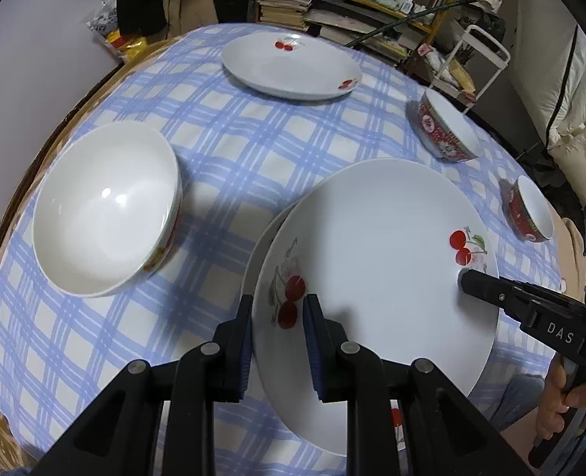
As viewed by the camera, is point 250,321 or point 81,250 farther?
point 81,250

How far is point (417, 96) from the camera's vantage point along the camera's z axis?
1.019 ft

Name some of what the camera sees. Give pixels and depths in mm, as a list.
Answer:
- large white bowl (105, 211): 175 mm

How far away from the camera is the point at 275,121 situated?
23.5cm

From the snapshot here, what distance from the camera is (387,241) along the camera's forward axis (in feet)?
0.510

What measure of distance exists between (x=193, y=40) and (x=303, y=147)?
334 millimetres

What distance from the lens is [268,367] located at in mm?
104

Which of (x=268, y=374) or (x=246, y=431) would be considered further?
(x=246, y=431)

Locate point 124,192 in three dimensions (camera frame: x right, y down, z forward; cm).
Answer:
(-15.2, -4.1, 18.2)

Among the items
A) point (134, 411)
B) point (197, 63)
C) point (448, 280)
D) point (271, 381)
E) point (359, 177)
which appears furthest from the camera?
point (197, 63)

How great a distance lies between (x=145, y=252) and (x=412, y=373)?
199mm

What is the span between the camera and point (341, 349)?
0.252 ft

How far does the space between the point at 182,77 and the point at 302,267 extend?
293 millimetres

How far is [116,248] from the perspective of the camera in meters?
0.172

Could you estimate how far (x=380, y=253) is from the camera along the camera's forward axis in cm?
15.4

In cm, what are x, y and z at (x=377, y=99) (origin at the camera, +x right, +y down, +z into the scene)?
(11.7, -18.9, 28.3)

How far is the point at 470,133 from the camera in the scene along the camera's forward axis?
268mm

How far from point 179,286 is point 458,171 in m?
0.355
